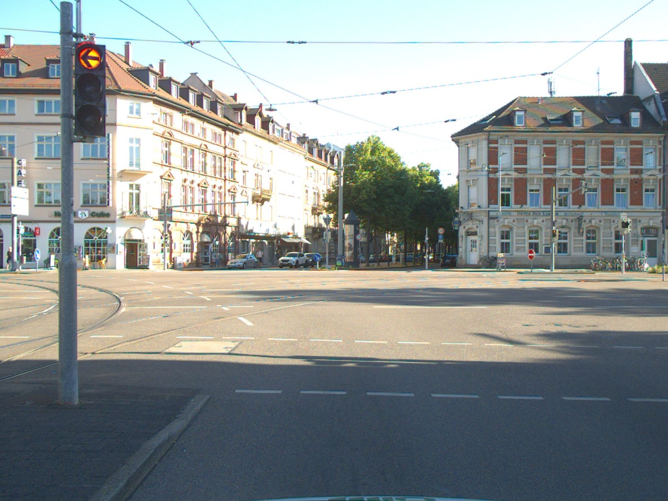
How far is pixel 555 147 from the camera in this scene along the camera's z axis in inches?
2269

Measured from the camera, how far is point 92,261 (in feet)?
189

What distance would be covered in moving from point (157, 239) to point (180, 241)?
3828 mm

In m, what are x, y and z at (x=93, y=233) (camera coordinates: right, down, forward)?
(-21.96, -1.47, 61.94)

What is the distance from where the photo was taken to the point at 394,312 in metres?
15.2

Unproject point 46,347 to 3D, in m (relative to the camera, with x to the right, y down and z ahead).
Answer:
(-4.06, 1.32, 9.61)

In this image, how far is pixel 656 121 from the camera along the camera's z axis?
2303 inches

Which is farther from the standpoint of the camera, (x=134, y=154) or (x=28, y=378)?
(x=134, y=154)

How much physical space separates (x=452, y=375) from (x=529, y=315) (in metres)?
7.52

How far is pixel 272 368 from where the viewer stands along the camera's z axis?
27.3 feet

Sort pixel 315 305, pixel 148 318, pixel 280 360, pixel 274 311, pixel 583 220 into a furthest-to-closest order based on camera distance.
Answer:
1. pixel 583 220
2. pixel 315 305
3. pixel 274 311
4. pixel 148 318
5. pixel 280 360

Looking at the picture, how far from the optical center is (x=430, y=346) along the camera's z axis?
10.4 metres

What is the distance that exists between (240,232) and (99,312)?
6222 cm

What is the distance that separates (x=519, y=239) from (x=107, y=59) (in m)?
54.5

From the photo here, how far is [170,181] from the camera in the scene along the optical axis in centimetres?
6230

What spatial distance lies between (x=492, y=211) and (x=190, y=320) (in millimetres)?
47370

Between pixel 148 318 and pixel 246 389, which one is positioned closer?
pixel 246 389

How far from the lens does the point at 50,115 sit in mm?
57601

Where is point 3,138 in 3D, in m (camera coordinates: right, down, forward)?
(-27.99, -9.07, 57.60)

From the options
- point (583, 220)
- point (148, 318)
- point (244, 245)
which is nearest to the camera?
point (148, 318)

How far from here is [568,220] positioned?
57.5 metres

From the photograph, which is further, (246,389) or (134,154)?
(134,154)

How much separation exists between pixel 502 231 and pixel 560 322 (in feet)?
149
